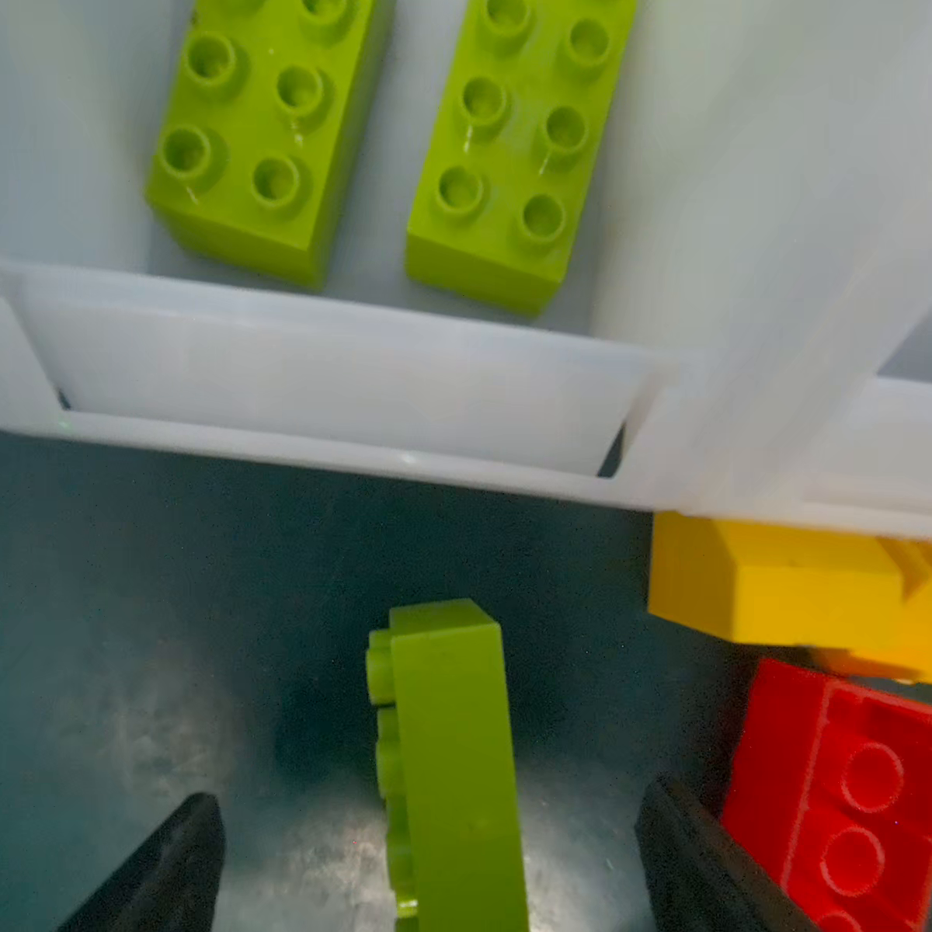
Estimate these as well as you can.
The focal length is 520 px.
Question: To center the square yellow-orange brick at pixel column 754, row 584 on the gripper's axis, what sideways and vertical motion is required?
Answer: Move 2.4 inches to the right and 1.4 inches up.

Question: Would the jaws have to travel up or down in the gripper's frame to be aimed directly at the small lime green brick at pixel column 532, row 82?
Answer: In the gripper's own frame, the vertical direction toward the small lime green brick at pixel column 532, row 82 is up.

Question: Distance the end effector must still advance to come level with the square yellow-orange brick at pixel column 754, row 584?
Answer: The square yellow-orange brick at pixel column 754, row 584: 0.6 inches.

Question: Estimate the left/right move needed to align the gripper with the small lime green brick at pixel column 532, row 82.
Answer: Estimate: 0.9 inches to the right.

